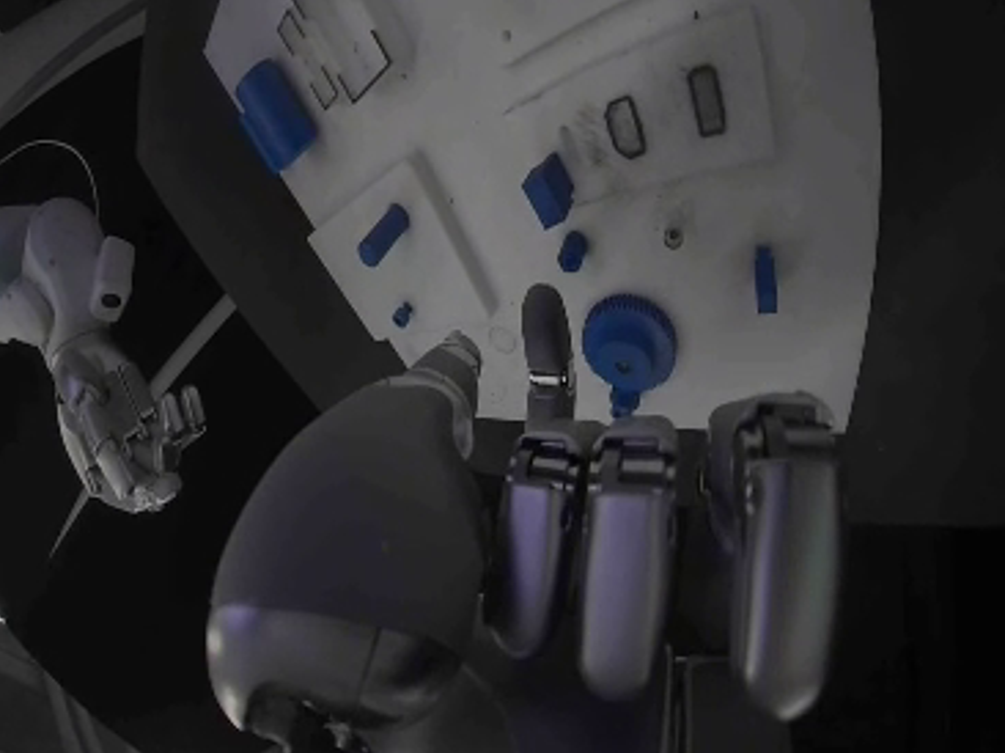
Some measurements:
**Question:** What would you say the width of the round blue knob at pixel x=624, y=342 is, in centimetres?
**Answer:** 5.7 centimetres

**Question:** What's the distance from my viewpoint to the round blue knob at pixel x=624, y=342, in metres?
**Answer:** 0.207 metres

